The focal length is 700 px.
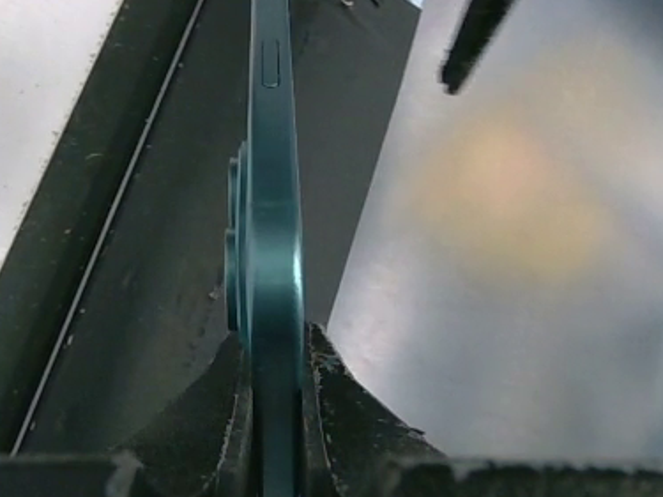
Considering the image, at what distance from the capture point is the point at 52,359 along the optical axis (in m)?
0.308

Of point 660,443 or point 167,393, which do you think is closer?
point 167,393

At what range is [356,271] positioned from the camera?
40.1 cm

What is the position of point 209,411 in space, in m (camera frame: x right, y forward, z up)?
(-0.016, 0.092, -0.022)

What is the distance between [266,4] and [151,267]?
8.41 inches

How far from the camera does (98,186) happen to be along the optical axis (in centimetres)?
32.9

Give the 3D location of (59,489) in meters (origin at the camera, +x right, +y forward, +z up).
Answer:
(-0.013, 0.032, -0.012)

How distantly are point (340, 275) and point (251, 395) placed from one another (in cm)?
28.9

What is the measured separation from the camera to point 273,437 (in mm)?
109

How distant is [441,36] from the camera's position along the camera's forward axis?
0.465m

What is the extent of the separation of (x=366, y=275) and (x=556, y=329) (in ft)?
0.540

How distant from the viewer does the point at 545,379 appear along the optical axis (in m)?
0.478

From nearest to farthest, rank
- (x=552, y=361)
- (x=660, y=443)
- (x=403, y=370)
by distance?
(x=403, y=370), (x=552, y=361), (x=660, y=443)

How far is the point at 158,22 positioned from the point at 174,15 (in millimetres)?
11

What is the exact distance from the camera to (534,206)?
494 millimetres

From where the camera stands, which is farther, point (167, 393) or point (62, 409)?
point (167, 393)

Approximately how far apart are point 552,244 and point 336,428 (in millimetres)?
440

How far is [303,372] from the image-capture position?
11.0 centimetres

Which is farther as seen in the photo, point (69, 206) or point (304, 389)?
point (69, 206)

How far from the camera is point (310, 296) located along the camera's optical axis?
0.378 meters

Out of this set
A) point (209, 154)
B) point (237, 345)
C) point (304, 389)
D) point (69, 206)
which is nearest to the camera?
point (304, 389)

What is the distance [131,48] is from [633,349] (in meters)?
0.419

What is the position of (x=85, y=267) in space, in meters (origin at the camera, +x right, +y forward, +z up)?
(-0.116, 0.321, -0.009)
